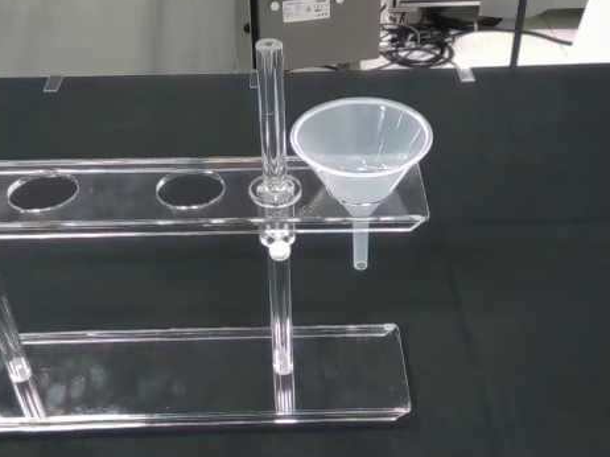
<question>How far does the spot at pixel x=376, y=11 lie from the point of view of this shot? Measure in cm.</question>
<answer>The range from the camera to the spot at pixel x=376, y=11 is 193.0 cm.</answer>
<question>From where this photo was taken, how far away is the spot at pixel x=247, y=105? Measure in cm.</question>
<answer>The camera sees the spot at pixel x=247, y=105 at a depth of 100.0 cm.</answer>
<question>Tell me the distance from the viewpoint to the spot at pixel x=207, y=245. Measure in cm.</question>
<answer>Looking through the camera, the spot at pixel x=207, y=245 is about 78.4 cm away.</answer>
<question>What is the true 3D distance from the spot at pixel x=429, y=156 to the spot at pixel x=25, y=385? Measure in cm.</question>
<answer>The straight-line distance between the spot at pixel x=429, y=156 and the spot at pixel x=25, y=385 is 49.6 cm.</answer>
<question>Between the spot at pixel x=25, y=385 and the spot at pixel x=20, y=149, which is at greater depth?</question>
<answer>Looking at the spot at pixel x=25, y=385 and the spot at pixel x=20, y=149, the one further back is the spot at pixel x=20, y=149.</answer>
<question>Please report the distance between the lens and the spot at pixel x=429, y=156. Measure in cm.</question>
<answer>In this image, the depth of the spot at pixel x=429, y=156 is roughly 91.0 cm.</answer>
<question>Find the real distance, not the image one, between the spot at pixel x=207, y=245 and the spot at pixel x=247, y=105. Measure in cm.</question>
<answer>Between the spot at pixel x=207, y=245 and the spot at pixel x=247, y=105, the distance is 27.5 cm.</answer>
